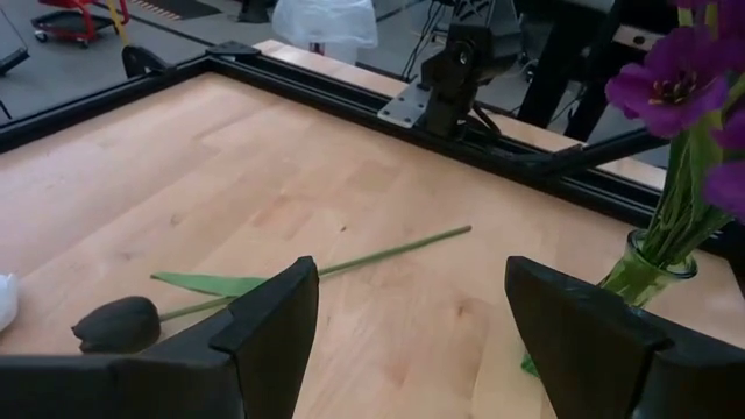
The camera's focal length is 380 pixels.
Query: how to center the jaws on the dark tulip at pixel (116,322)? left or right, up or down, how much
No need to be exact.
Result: It needs 17 cm to the left and 9 cm down.
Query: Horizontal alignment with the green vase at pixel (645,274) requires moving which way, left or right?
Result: Easy: right.
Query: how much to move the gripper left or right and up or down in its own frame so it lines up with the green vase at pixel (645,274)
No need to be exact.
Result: The sideways and vertical offset from the gripper's axis to the green vase at pixel (645,274) is 13 cm to the right and 4 cm down.
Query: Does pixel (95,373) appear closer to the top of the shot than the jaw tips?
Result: No.
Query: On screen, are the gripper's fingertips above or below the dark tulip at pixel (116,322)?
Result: The gripper's fingertips appear above the dark tulip at pixel (116,322) in the frame.
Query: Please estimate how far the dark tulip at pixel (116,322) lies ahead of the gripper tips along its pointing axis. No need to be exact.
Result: 9 cm more.
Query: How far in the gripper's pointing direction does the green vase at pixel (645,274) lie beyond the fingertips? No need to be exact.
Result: Around 8 cm forward.
